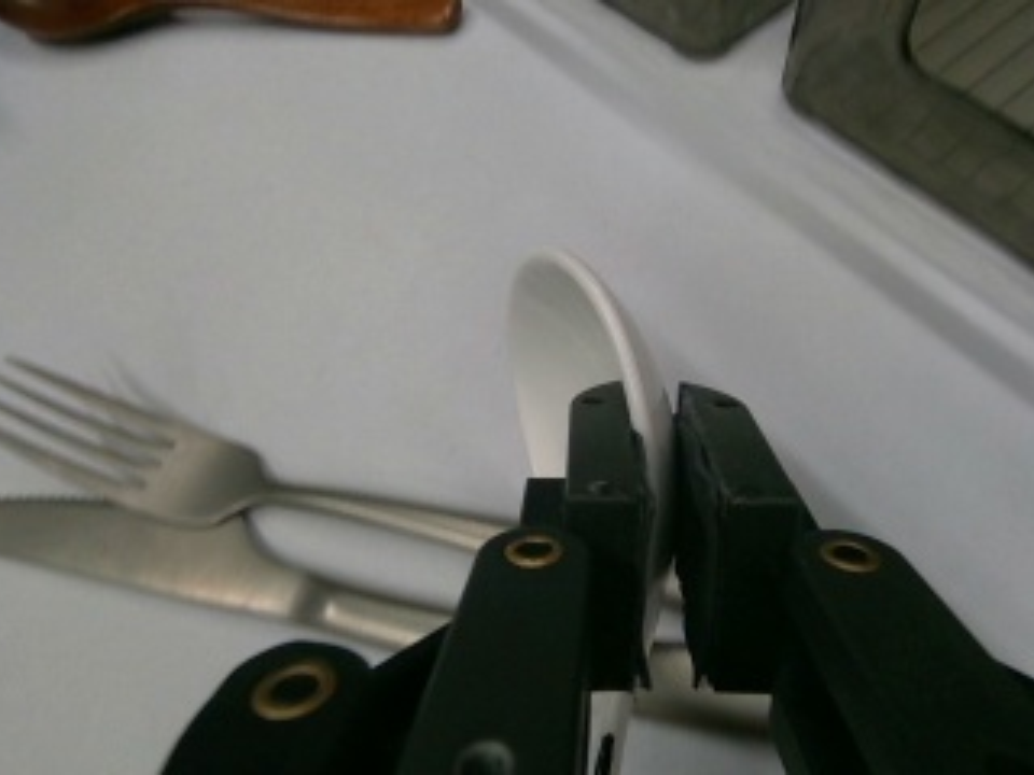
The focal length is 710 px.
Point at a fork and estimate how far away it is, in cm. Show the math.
Location: (156, 463)
Edges: (212, 523), (239, 444)
Apparent size = √((239 - 212)² + (523 - 444)²) = 83 px
True size ≈ 2.0 cm
Distance from the camera = focal length × true size / apparent size = 710 × 2.0 / 83 = 17.1 cm
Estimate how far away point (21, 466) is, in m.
0.178
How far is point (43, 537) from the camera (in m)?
0.166
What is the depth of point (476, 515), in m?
0.159
